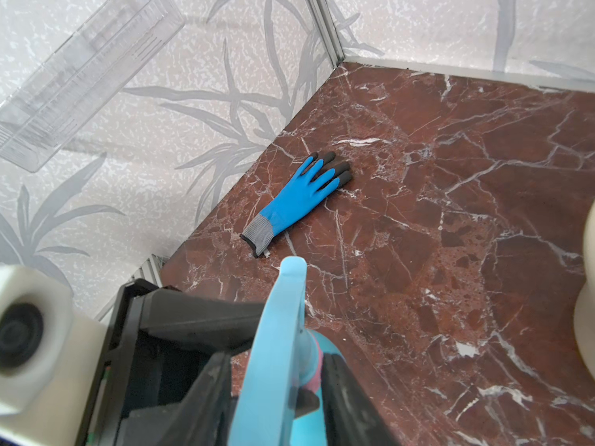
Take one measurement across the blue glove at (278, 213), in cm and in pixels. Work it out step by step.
True span ≈ 21.4 cm
Edges: (247, 242), (329, 168)
Span in the image = sqrt((329 - 247)^2 + (242 - 168)^2) = 110 px
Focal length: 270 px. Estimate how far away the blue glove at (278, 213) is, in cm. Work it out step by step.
Distance = focal length * true span / span in the image = 270 * 21.4 / 110 = 52.5 cm
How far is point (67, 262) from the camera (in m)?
0.63
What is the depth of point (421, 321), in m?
0.34
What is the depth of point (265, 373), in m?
0.07
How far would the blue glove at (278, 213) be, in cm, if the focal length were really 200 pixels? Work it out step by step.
Distance = focal length * true span / span in the image = 200 * 21.4 / 110 = 38.9 cm
